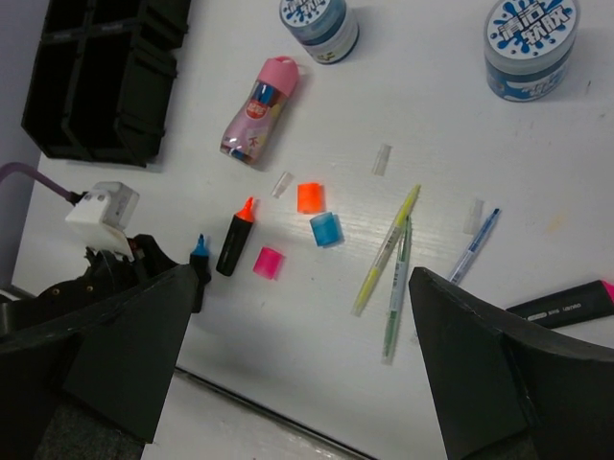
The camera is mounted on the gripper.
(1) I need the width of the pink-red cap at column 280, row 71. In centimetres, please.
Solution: 4.1 cm
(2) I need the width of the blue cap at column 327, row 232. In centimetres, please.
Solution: 2.7 cm
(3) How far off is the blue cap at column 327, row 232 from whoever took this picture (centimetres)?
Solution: 40.0 cm
